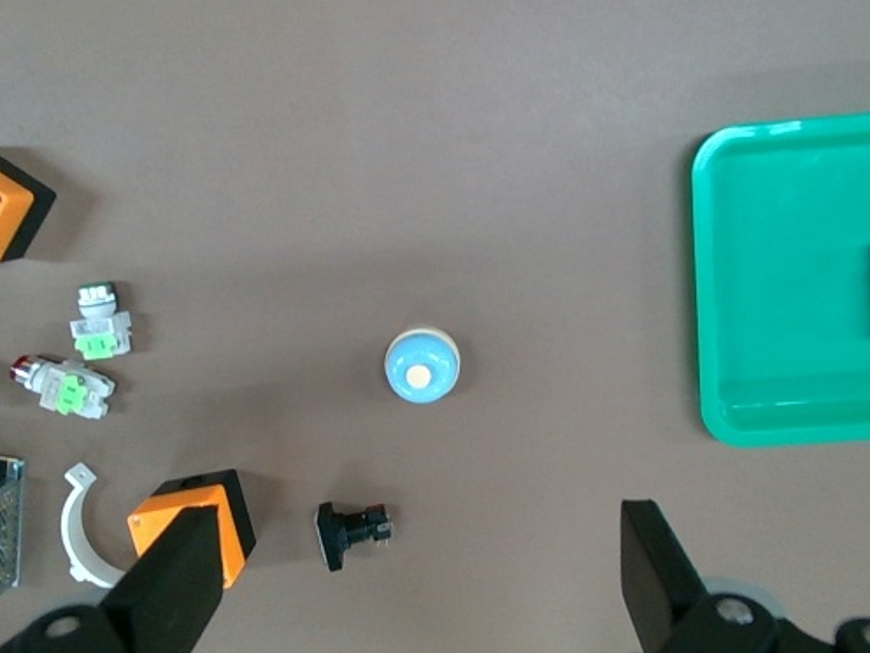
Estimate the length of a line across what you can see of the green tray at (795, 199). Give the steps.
True size: about 26.4 cm
Edges: (855, 117), (868, 438)
Size in pixels = sqrt((868 - 855)^2 + (438 - 117)^2) = 321 px
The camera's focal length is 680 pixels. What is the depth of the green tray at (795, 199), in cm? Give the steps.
Distance from the camera = focal length * true size / size in pixels = 680 * 26.4 / 321 = 55.9 cm
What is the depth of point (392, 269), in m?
0.583
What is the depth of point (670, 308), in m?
0.577
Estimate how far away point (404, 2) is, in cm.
54.8
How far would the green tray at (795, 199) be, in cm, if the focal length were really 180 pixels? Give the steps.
Distance from the camera = focal length * true size / size in pixels = 180 * 26.4 / 321 = 14.8 cm
